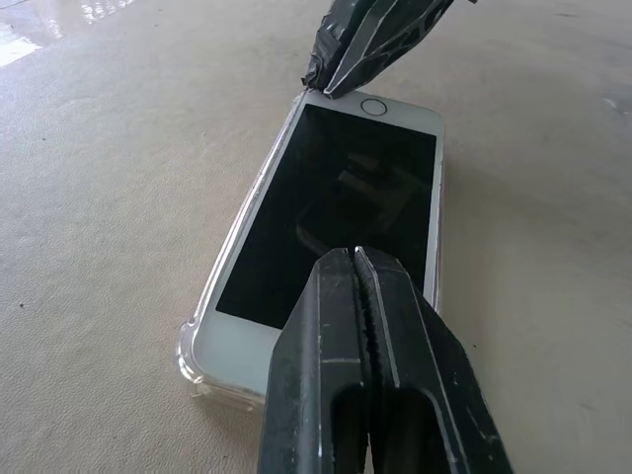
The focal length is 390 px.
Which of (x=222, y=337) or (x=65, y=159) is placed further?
(x=65, y=159)

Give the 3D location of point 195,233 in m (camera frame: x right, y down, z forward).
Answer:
(-0.037, -0.001, 0.118)

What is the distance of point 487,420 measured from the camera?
0.177 feet

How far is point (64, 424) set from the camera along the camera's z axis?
8.3 cm

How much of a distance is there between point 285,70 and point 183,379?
0.145 metres

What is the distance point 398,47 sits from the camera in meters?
0.135

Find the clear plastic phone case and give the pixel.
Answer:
[195, 365]

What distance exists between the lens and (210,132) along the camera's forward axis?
14.8 centimetres

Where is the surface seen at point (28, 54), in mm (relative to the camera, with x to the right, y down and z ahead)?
(-124, -79, 166)

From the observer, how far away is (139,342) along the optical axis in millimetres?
97

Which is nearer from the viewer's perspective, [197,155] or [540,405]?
[540,405]

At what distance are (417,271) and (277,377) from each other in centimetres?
6.1

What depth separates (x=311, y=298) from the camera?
0.250 feet

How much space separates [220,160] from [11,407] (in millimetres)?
91

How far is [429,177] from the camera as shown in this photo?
0.136 metres

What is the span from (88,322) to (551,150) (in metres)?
0.182

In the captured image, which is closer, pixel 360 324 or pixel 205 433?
pixel 360 324

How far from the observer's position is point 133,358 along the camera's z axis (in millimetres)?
94
